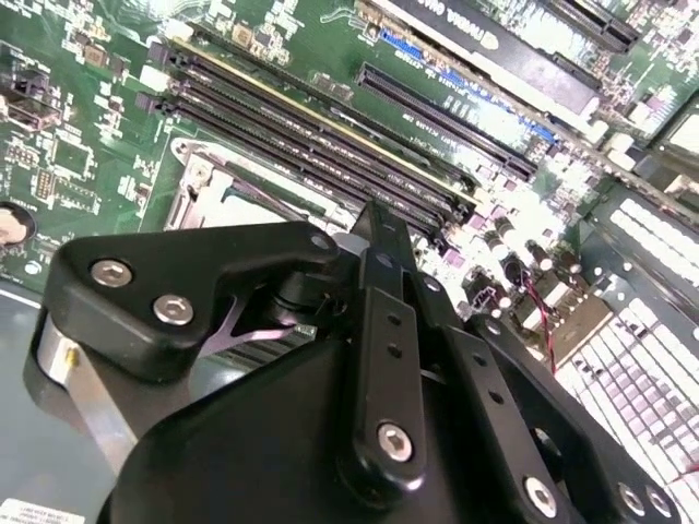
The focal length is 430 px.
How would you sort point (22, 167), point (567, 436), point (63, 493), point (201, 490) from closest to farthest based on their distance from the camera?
point (201, 490)
point (567, 436)
point (63, 493)
point (22, 167)

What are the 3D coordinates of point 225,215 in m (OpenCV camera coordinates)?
(-0.060, -0.021, 0.211)

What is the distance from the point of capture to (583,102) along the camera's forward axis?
0.403 feet

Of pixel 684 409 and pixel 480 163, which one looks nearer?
pixel 684 409

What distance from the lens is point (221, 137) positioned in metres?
0.197

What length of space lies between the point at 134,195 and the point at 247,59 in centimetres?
9.0

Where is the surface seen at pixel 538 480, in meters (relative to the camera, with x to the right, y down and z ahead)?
(0.031, 0.036, 0.069)

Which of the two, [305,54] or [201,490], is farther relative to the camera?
[305,54]

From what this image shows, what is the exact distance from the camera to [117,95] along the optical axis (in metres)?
0.191

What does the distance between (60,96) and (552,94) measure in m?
0.200

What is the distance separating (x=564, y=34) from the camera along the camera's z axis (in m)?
0.176

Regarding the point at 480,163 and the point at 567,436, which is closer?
the point at 567,436

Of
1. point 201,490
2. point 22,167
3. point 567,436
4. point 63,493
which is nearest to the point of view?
point 201,490

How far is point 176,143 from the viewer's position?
200mm

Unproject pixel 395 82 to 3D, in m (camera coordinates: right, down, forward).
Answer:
(0.020, -0.074, 0.182)

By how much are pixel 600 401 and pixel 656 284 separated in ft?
0.184

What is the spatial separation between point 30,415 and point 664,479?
26.0 centimetres

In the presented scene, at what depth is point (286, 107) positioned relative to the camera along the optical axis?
0.188m

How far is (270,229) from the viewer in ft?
0.357

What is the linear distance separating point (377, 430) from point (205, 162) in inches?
6.58

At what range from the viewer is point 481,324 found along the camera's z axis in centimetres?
12.1

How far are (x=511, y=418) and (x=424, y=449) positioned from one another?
0.96 inches

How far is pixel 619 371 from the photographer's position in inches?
7.34
